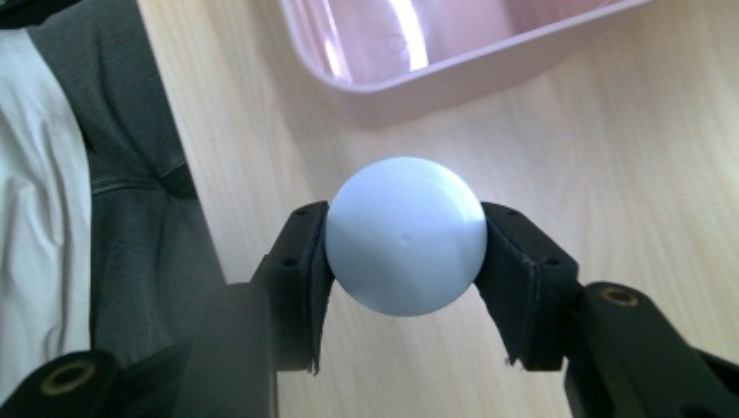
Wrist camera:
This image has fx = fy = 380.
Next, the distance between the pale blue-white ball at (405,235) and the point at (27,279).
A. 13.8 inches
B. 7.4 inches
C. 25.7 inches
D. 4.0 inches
A

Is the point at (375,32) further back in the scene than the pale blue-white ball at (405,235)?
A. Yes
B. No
A

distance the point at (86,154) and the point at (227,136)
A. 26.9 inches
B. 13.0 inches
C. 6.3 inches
C

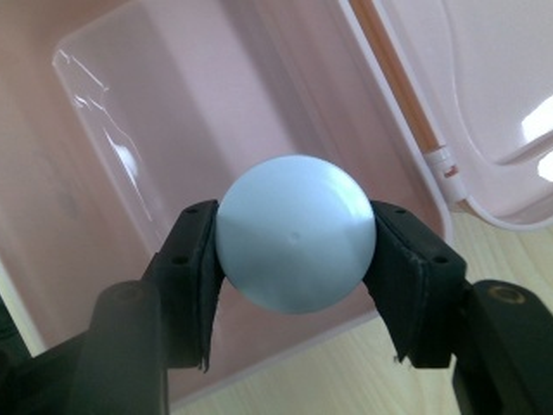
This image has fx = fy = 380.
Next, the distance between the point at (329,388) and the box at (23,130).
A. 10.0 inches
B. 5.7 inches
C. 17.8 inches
A

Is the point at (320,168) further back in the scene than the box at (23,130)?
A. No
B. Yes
A

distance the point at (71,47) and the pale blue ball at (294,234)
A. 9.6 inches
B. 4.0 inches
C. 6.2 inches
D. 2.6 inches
A

